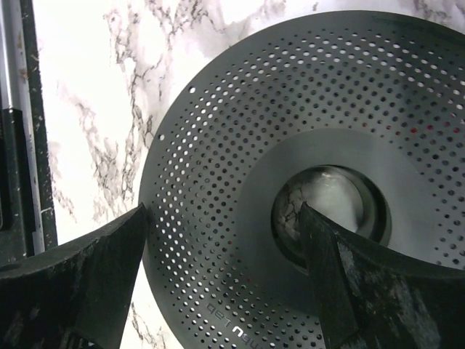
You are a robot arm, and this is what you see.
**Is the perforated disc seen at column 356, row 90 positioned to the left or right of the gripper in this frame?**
Right, judging by the image.

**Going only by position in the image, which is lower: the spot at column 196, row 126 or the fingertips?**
In the image, the fingertips appear lower than the spot at column 196, row 126.

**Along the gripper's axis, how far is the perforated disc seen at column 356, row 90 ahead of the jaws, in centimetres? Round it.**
Roughly 3 cm ahead of the tips.

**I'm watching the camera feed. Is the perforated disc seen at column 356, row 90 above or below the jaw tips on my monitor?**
The perforated disc seen at column 356, row 90 appears above the jaw tips in the image.

